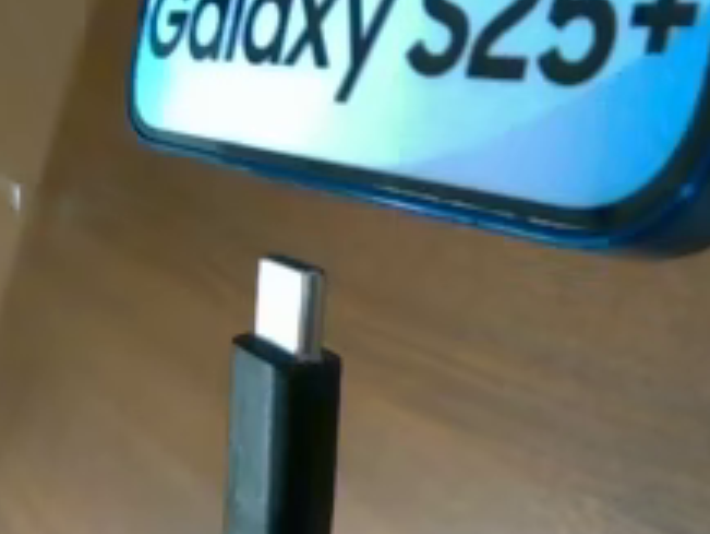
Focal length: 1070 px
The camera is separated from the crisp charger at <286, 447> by 0.089 m.
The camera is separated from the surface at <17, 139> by 0.859 m.
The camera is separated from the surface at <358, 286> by 0.504 m.
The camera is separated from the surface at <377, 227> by 0.503 m.
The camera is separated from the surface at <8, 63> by 0.843 m.
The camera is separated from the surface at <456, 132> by 0.075 m.
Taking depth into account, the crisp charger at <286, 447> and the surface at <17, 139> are 0.826 m apart.
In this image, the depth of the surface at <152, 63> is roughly 0.110 m.
